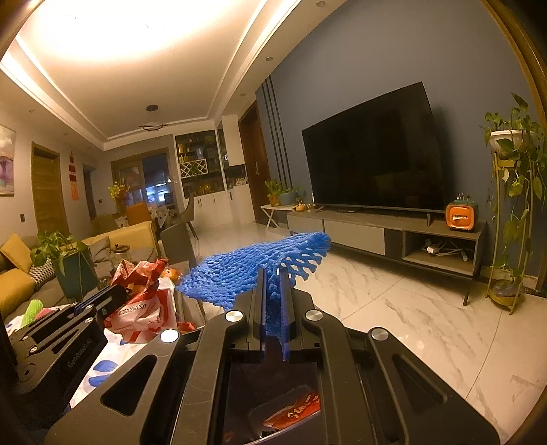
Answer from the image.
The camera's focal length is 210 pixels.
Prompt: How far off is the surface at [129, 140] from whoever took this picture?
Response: Roughly 12.5 feet

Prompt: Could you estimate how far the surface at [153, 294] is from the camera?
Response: Roughly 0.5 feet

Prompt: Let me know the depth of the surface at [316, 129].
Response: Roughly 6.3 feet

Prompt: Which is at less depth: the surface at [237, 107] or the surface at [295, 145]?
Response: The surface at [295, 145]

